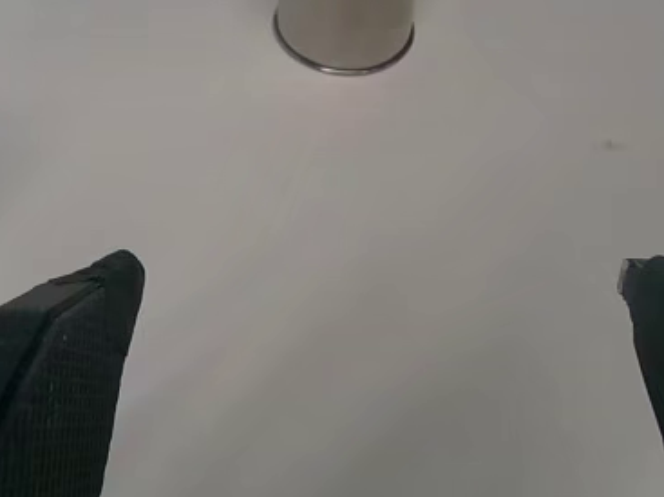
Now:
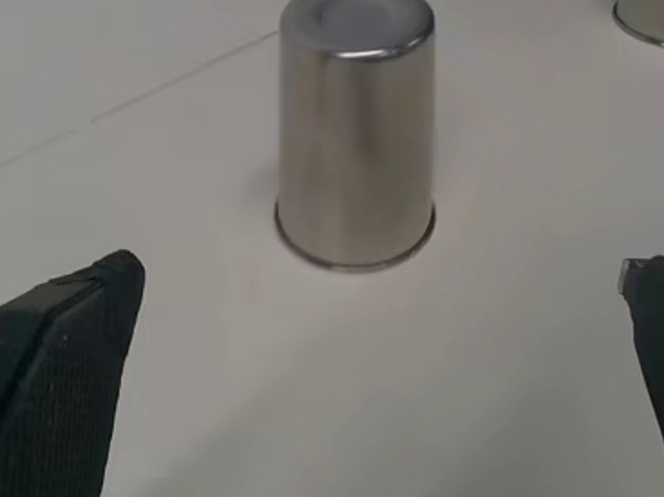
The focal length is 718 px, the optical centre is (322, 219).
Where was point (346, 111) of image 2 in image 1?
out of view
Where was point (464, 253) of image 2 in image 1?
[438, 72]
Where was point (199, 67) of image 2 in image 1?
out of view
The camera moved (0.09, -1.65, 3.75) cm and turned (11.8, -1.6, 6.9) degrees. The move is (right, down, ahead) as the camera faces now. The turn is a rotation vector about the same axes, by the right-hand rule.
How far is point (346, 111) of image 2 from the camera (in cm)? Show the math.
Same point in image 1: out of view, so can't triangulate
Depth ≈ 20.3 cm
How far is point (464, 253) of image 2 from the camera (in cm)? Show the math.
Same point in image 1: (438, 72)
Lens distortion: small
Corrected for the turn = (438, 72) rotated by (-11.8, 1.6, -6.9) degrees = (446, 207)
Shift in y = 207 − 253 = -46 px
Pixels from centre = 207 − 219 = -12 px
Depth = (focal length × move down − pixels from centre × move ahead) ÷ shift = (718 × (-1.65) − (-12) × 3.75) ÷ (-46) = (-1184.7 − (-45)) ÷ (-46) = -1139.7 ÷ (-46) = 24.8 cm
